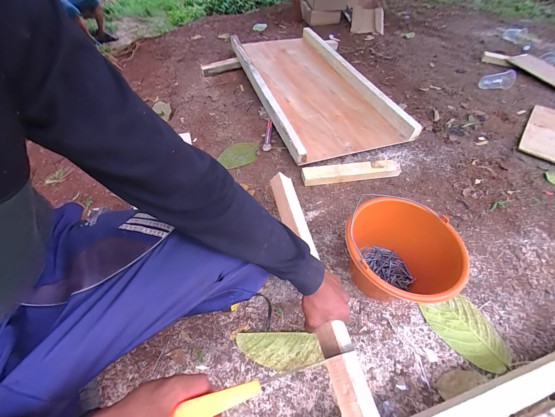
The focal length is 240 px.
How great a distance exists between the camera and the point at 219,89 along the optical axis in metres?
1.232

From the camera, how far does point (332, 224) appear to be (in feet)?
2.426

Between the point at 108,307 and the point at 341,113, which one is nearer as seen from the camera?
the point at 108,307

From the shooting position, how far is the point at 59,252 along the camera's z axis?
0.360 metres

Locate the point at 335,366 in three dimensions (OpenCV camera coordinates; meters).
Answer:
(0.098, 0.265, 0.406)

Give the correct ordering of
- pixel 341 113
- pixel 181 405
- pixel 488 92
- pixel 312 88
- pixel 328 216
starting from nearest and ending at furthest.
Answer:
pixel 181 405, pixel 328 216, pixel 341 113, pixel 312 88, pixel 488 92

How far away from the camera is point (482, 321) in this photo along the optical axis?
580 mm

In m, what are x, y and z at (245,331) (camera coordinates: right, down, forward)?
(-0.075, 0.283, 0.560)

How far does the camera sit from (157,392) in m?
0.245

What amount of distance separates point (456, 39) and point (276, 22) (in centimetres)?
134.6

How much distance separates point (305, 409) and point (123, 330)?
15.18 inches

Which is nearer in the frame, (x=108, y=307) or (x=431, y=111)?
(x=108, y=307)

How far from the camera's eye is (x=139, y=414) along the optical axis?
0.232 m

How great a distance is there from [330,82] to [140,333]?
1.229 m

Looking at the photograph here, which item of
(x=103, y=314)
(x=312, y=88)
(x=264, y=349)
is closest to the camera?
(x=103, y=314)

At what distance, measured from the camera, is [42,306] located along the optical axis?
1.124 ft

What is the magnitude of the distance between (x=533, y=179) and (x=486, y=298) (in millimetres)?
595

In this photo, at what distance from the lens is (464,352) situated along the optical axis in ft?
1.769

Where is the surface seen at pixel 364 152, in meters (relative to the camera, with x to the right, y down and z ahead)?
(0.333, -0.214, 0.920)

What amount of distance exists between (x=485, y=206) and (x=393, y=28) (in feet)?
5.820

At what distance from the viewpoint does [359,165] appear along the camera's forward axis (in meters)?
0.850

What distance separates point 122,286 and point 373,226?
584 millimetres

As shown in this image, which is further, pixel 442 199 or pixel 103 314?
pixel 442 199
